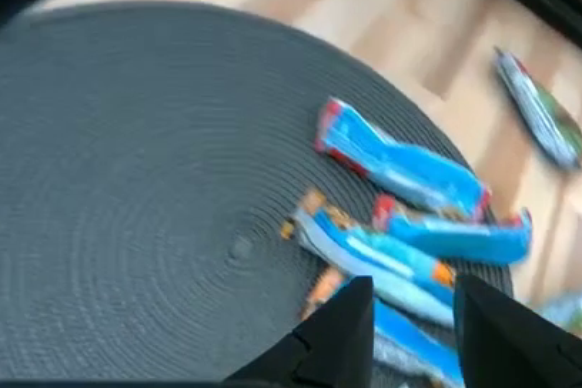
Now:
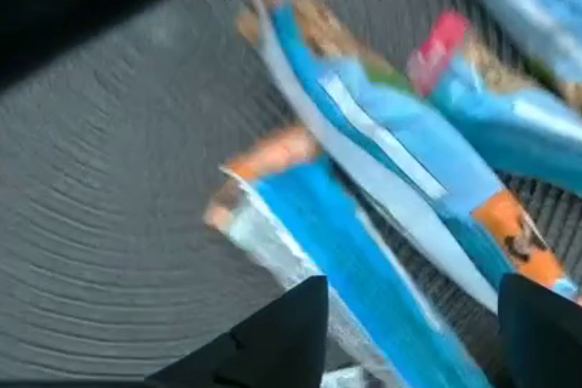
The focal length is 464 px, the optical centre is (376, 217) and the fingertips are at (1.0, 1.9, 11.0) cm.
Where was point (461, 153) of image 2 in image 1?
[413, 252]
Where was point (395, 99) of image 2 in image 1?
[378, 237]
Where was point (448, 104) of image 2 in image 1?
[396, 233]
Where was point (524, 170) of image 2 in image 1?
[441, 252]
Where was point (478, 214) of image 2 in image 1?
[433, 277]
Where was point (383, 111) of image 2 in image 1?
[376, 245]
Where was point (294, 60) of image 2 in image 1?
[332, 236]
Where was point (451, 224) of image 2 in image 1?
[425, 287]
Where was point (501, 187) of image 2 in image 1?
[437, 261]
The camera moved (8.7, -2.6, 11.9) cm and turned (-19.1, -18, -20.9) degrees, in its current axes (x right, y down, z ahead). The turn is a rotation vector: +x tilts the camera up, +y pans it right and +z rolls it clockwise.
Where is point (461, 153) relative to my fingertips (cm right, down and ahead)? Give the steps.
Same point in image 1: (413, 252)
Lens distortion: small
Without the rotation = (413, 252) rotated by (19.1, 18, 20.9) degrees = (583, 135)
Parallax in x = 583 − 461 = 122 px
Pixels from centre = 583 − 376 = 207 px
Depth = (focal length × move right − pixels from centre × move ahead) / parallax = (464 × 8.7 − 207 × 11.9) / 122 = (4036.8 − 2463.3) / 122 = 1573.5 / 122 = 12.9 cm
Right of the camera = (x − centre x) × depth / focal length = (461 − 376) × 12.9 / 464 = 2.4 cm
Down from the camera = (y − centre y) × depth / focal length = (153 − 217) × 12.9 / 464 = -1.8 cm
From the fingertips = (right, down, depth) − fingertips = (2.4, -1.8, 12.9) − (1.0, 1.9, 11.0) = (1.4, -3.7, 1.9) cm
Is that point where the fingertips would close? no
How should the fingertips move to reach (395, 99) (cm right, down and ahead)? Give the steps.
Same point in image 1: (378, 237)
Lens distortion: small
Without the rotation = (378, 237) rotated by (19.1, 18, 20.9) degrees = (552, 106)
Parallax in x = 552 − 395 = 157 px
Pixels from centre = 552 − 376 = 176 px
Depth = (focal length × move right − pixels from centre × move ahead) / parallax = (464 × 8.7 − 176 × 11.9) / 157 = (4036.8 − 2094.4) / 157 = 1942.4 / 157 = 12.4 cm
Right of the camera = (x − centre x) × depth / focal length = (395 − 376) × 12.4 / 464 = 0.5 cm
Down from the camera = (y − centre y) × depth / focal length = (99 − 217) × 12.4 / 464 = -3.2 cm
From the fingertips = (right, down, depth) − fingertips = (0.5, -3.2, 12.4) − (1.0, 1.9, 11.0) = (-0.5, -5.1, 1.4) cm
Is that point where the fingertips would close? no
